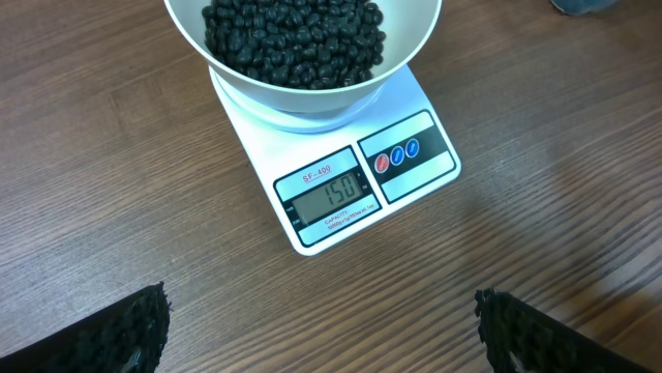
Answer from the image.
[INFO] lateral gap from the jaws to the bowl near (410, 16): Right: 5 centimeters
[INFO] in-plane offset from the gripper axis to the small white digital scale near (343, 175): Right: 1 centimeter / down: 3 centimeters
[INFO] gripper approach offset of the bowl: 19 centimeters
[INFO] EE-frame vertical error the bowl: Up: 8 centimeters
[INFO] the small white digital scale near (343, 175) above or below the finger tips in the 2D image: Above
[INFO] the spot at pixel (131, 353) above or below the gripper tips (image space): Below
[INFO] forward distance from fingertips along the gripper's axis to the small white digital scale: 16 centimeters
